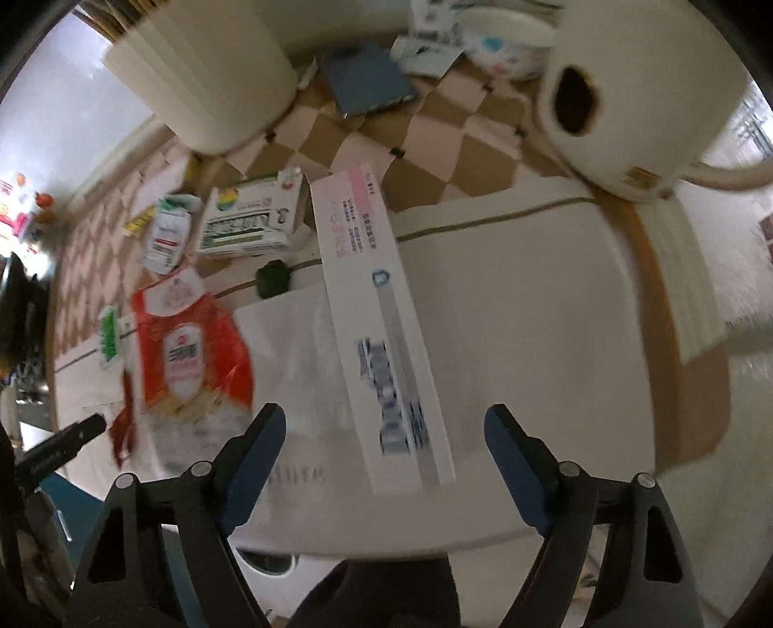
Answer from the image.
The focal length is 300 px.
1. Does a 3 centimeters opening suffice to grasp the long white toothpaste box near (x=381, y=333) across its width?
No.
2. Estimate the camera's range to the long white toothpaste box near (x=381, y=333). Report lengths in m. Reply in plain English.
In camera coordinates, the long white toothpaste box near (x=381, y=333) has a depth of 0.166 meters.
